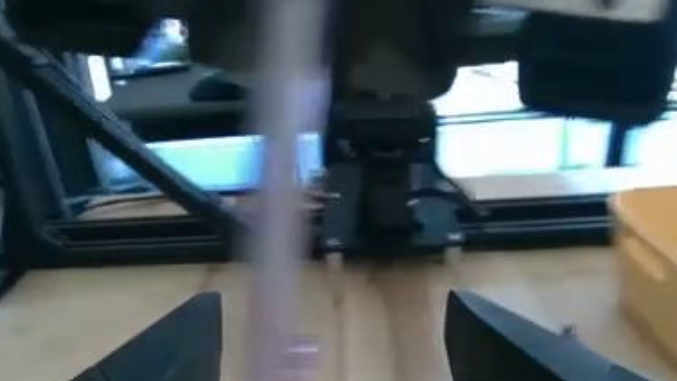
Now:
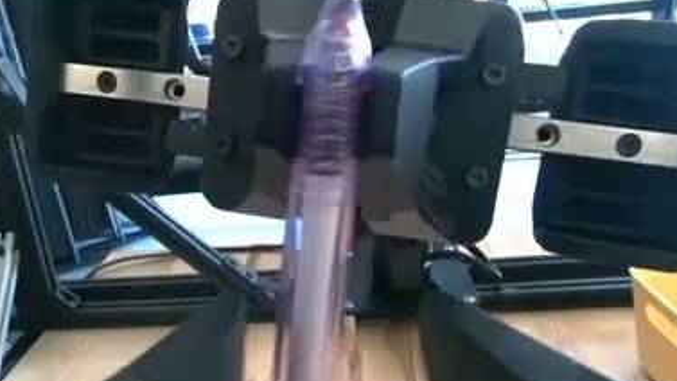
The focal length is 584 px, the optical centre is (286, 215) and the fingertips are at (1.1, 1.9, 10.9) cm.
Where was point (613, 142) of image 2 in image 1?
out of view
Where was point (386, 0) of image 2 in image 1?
out of view
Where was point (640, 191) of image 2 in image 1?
[616, 49]
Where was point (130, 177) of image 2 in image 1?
[110, 42]
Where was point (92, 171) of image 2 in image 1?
[71, 37]
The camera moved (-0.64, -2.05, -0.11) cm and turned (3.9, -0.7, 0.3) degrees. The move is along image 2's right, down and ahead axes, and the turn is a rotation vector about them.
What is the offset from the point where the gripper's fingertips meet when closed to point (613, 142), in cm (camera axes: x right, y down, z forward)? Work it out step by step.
Same point in image 1: out of view, so can't triangulate
Depth: about 13.5 cm
Right of the camera = (x - centre x) * depth / focal length = (613 - 286) * 13.5 / 584 = 7.6 cm
Down from the camera = (y - centre y) * depth / focal length = (142 - 215) * 13.5 / 584 = -1.7 cm
From the fingertips = (right, down, depth) - fingertips = (7.6, -1.7, 13.5) - (1.1, 1.9, 10.9) = (6.5, -3.6, 2.6) cm
Is that point where the fingertips would close? no
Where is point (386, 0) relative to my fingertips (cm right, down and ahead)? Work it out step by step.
Same point in image 1: out of view, so can't triangulate
Depth: about 14.3 cm
Right of the camera = (x - centre x) * depth / focal length = (386 - 286) * 14.3 / 584 = 2.4 cm
Down from the camera = (y - centre y) * depth / focal length = (0 - 215) * 14.3 / 584 = -5.3 cm
From the fingertips = (right, down, depth) - fingertips = (2.4, -5.3, 14.3) - (1.1, 1.9, 10.9) = (1.3, -7.2, 3.4) cm
Is that point where the fingertips would close? no
